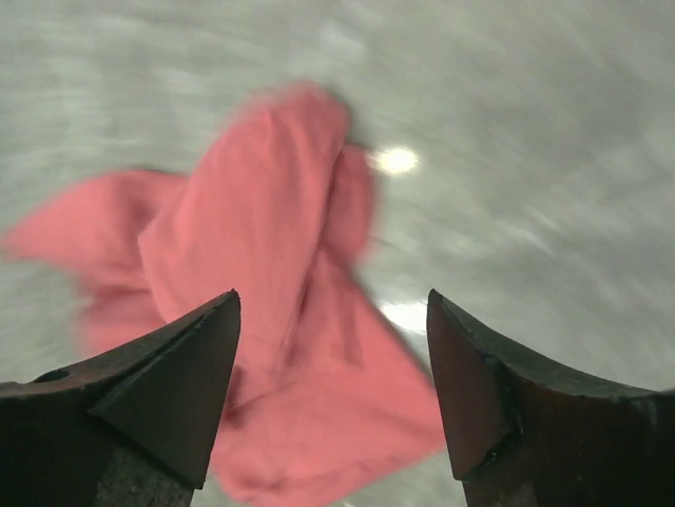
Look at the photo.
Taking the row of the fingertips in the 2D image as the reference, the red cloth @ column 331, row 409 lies below it.
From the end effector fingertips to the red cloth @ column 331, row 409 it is 21.1 cm.
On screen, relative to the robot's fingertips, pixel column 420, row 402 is lower.
